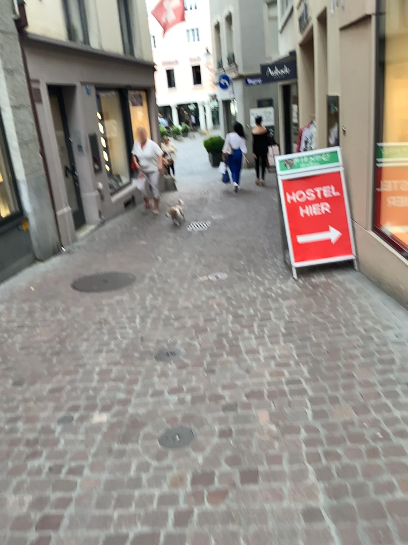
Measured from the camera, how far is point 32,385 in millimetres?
3082

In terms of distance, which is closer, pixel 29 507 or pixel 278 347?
pixel 29 507

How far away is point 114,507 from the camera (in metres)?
2.02

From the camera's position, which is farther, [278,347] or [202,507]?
[278,347]

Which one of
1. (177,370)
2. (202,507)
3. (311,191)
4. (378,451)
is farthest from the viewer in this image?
(311,191)

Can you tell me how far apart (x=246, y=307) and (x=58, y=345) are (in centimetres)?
153

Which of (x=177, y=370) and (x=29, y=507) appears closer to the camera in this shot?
(x=29, y=507)

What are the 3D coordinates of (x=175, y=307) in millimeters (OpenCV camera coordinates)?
(-251, 307, 4193)

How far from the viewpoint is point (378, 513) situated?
1827 millimetres

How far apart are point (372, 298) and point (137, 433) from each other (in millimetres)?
2232

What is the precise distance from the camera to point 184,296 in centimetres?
445

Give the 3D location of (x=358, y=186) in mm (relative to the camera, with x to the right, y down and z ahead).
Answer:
(1411, -782, 4354)

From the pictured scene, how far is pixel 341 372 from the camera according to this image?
281 cm

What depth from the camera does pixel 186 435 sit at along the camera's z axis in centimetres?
244

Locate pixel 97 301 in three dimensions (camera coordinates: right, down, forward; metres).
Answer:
(-1.02, 0.27, 4.56)

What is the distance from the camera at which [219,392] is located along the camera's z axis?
278 centimetres

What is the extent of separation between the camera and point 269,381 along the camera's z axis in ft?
9.26

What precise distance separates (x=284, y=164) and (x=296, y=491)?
11.2 feet

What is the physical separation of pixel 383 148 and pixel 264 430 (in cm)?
327

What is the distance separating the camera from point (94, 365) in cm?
327

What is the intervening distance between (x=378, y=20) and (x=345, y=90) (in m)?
0.59

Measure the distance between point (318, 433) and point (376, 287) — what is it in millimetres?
2093

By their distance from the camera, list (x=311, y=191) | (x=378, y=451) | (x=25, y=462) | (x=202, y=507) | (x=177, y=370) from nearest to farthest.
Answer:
(x=202, y=507) < (x=378, y=451) < (x=25, y=462) < (x=177, y=370) < (x=311, y=191)
